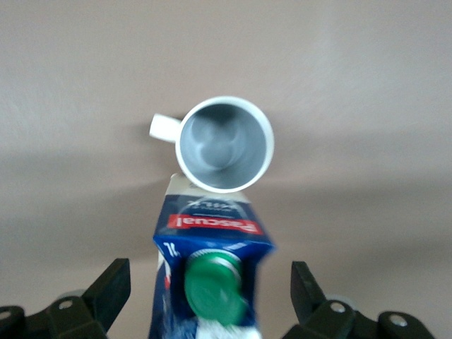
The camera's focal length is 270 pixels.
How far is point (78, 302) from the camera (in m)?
0.106
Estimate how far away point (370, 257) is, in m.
0.383
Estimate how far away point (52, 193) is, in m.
0.316
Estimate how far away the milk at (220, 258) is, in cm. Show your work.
True span ≈ 6.2 cm
Endpoints: (159, 256), (260, 260)
Span in the image = √((260 - 159)² + (260 - 256)²) = 101 px
Depth = focal length × true span / span in the image = 270 × 6.2 / 101 = 16.6 cm
